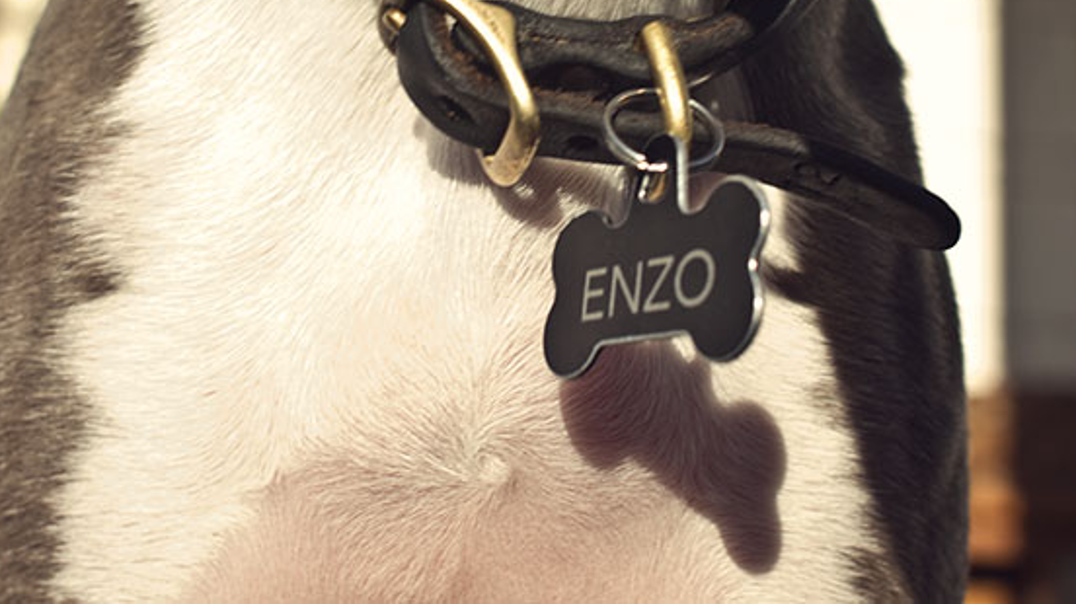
The metal buckle is at a depth of 410 millimeters.
The bone-shaped dog tag seen at (659, 275) is at a depth of 395 millimeters.
Side to side, the width of the bone-shaped dog tag seen at (659, 275) is about 37 millimeters.
